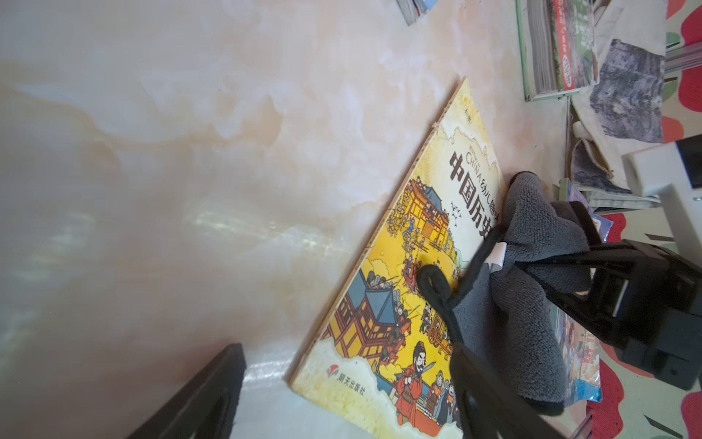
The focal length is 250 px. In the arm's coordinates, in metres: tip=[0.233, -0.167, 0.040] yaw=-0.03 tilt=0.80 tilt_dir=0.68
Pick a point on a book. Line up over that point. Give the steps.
Book: at (371, 371)
Going straight down, the gripper lands at: (310, 329)
Offset right in the image ≈ 0.040 m
Offset up in the image ≈ -0.033 m
Image right, in the arm's axes = (cos(yaw), sin(yaw)) = (cos(-0.03), sin(-0.03)) = (1.000, -0.030)
Image up, in the arm's axes = (-sin(yaw), cos(yaw)) = (0.030, 1.000)
Move = offset right · image right + offset up · image up = 0.040 · (1.000, -0.030) + (-0.033) · (0.030, 1.000) = (0.039, -0.034) m
New position = tip + move = (0.233, -0.167) + (0.039, -0.034) = (0.272, -0.201) m
Length of the move = √(0.039² + (-0.034)²) = 0.052 m
Lined up before the move (within 0.02 m)? 0.052 ≥ 0.02, so no
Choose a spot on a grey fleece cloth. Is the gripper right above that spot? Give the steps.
Grey fleece cloth: at (508, 331)
Going straight down, the gripper lands at: (310, 329)
Offset right in the image ≈ 0.161 m
Offset up in the image ≈ -0.034 m
Image right, in the arm's axes = (cos(yaw), sin(yaw)) = (cos(-0.03), sin(-0.03)) = (1.000, -0.030)
Image up, in the arm's axes = (-sin(yaw), cos(yaw)) = (0.030, 1.000)
Move = offset right · image right + offset up · image up = 0.161 · (1.000, -0.030) + (-0.034) · (0.030, 1.000) = (0.160, -0.039) m
New position = tip + move = (0.233, -0.167) + (0.160, -0.039) = (0.393, -0.206) m
Length of the move = √(0.160² + (-0.039)²) = 0.165 m
Lined up (within 0.02 m)? 0.165 ≥ 0.02, so no
